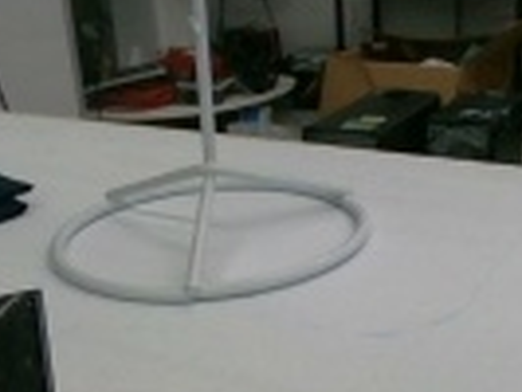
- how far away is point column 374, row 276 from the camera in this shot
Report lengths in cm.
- 32.6 cm
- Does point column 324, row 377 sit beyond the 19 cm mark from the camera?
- Yes
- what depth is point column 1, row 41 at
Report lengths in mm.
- 2395 mm
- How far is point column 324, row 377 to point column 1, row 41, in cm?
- 229.7 cm
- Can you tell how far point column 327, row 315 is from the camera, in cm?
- 29.7 cm
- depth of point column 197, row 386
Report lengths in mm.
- 257 mm
